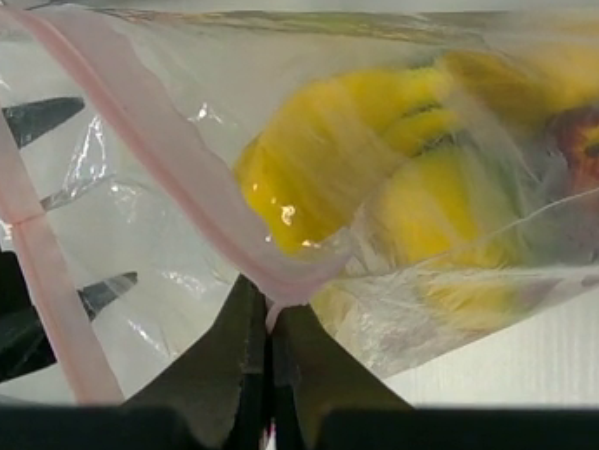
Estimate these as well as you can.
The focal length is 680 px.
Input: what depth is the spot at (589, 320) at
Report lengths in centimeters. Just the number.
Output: 37.9
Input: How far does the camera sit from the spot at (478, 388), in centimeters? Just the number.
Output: 41.2
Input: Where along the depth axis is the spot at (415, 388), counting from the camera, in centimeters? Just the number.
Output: 43.4
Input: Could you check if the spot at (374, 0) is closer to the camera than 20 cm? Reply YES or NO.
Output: NO.
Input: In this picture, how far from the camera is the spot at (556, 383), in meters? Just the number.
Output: 0.388
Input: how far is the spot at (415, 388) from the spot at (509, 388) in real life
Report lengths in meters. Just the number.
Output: 0.059
